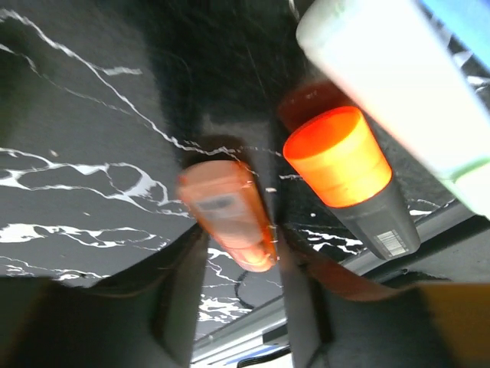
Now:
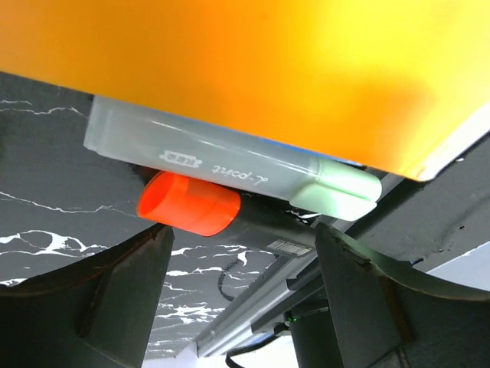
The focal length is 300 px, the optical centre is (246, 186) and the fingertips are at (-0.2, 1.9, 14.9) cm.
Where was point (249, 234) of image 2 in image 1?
[380, 214]
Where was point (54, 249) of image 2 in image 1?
[132, 196]
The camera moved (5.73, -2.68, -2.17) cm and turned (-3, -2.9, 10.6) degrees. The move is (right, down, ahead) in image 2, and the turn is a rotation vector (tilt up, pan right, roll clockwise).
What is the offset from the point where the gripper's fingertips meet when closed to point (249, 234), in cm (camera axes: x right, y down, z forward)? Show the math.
Match in image 1: (380, 214)
Lens distortion: small
Corrected for the turn = (380, 214) rotated by (3, 2.9, -10.6) degrees = (400, 172)
Disparity in x = 400 - 249 = 151 px
Pixels from centre = 400 - 246 = 154 px
Depth = (focal length * move right - pixels from centre * move ahead) / disparity = (300 * 5.73 - 154 * (-2.17)) / 151 = (1719 - (-334.18)) / 151 = 2053.18 / 151 = 13.6 cm
Right of the camera = (x - centre x) * depth / focal length = (249 - 246) * 13.6 / 300 = 0.1 cm
Down from the camera = (y - centre y) * depth / focal length = (234 - 186) * 13.6 / 300 = 2.2 cm
From the fingertips = (right, down, depth) - fingertips = (0.1, 2.2, 13.6) - (-0.2, 1.9, 14.9) = (0.3, 0.3, -1.3) cm
Between the fingers? yes
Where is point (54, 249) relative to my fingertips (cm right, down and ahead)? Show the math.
Match in image 1: (132, 196)
Lens distortion: small
Corrected for the turn = (132, 196) rotated by (3, 2.9, -10.6) degrees = (151, 199)
Disparity in x = 151 - 54 = 97 px
Pixels from centre = 151 - 246 = -95 px
Depth = (focal length * move right - pixels from centre * move ahead) / disparity = (300 * 5.73 - (-95) * (-2.17)) / 97 = (1719 - 206.15) / 97 = 1512.85 / 97 = 15.6 cm
Right of the camera = (x - centre x) * depth / focal length = (54 - 246) * 15.6 / 300 = -10.0 cm
Down from the camera = (y - centre y) * depth / focal length = (249 - 186) * 15.6 / 300 = 3.3 cm
From the fingertips = (right, down, depth) - fingertips = (-10.0, 3.3, 15.6) - (-0.2, 1.9, 14.9) = (-9.8, 1.4, 0.7) cm
Between the fingers? no
